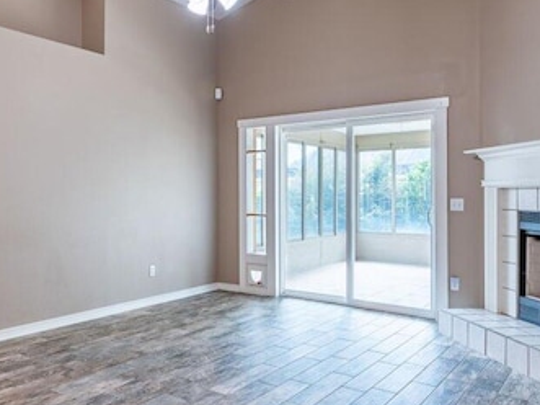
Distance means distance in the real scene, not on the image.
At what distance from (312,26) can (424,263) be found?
4.74 meters

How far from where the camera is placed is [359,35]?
5635 millimetres

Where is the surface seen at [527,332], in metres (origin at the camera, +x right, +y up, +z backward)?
(1.97, -1.00, -4.11)

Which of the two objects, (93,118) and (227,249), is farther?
(227,249)

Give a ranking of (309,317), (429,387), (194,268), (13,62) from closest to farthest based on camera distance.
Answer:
(429,387) → (13,62) → (309,317) → (194,268)

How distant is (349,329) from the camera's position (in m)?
4.92

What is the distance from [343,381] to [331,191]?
449 cm

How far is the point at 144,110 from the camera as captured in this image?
5.68m

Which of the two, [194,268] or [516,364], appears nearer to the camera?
[516,364]

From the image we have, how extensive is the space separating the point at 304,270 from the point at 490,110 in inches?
136

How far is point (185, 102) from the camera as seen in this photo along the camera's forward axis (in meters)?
6.23

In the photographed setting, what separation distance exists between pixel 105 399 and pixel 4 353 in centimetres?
142

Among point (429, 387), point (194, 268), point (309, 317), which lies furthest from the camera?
point (194, 268)

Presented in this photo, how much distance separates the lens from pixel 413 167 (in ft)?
25.4

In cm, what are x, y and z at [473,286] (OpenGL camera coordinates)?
(195, -81, -508)

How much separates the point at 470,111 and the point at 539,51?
886mm

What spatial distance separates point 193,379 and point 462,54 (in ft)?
13.1

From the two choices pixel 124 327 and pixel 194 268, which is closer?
pixel 124 327

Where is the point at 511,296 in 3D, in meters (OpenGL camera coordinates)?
(2.06, -0.80, -4.57)

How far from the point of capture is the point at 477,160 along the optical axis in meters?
5.04

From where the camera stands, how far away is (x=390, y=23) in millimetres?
5443

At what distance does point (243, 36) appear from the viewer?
6.45 meters

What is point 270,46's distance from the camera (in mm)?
6255
